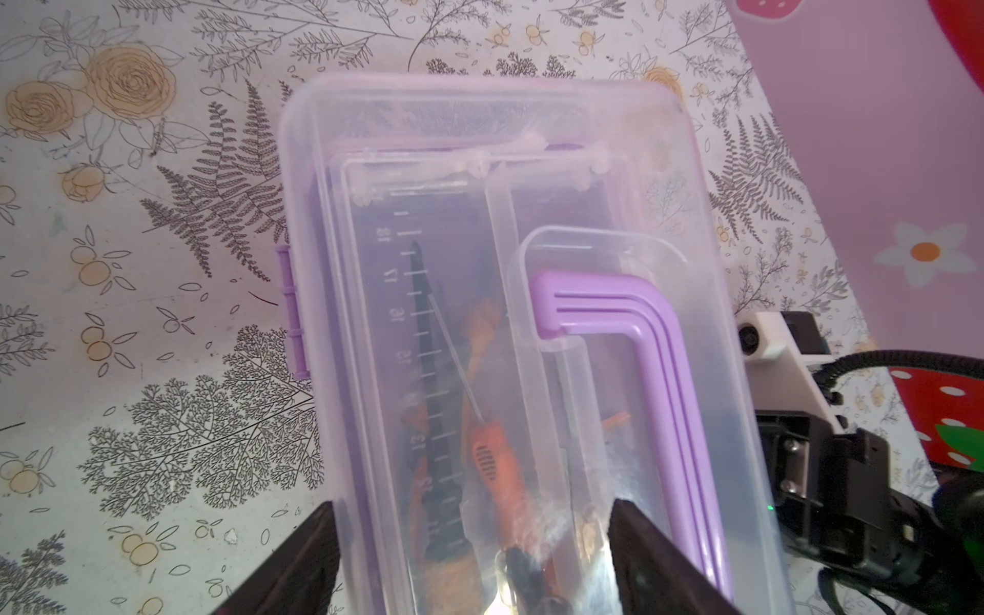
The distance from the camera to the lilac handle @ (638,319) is 0.109 m.
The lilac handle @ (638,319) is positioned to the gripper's right.
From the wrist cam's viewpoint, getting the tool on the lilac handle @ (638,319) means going up.
